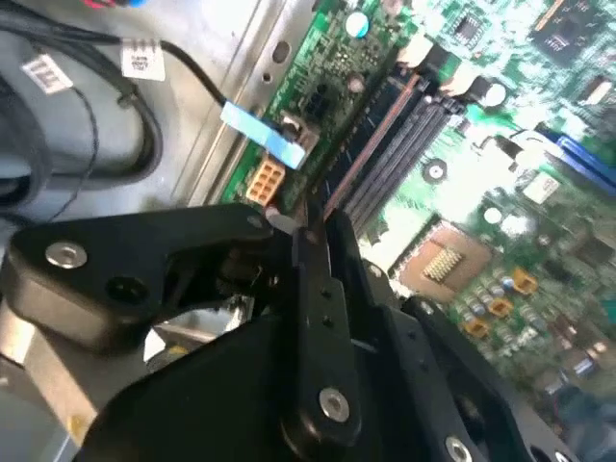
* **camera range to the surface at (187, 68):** 6.4 inches.
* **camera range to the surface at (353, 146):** 5.8 inches.
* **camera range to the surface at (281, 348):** 3.1 inches.
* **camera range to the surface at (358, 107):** 6.1 inches.
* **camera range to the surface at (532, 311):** 8.8 inches.
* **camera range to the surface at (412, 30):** 5.8 inches.
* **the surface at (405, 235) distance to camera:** 7.6 inches.
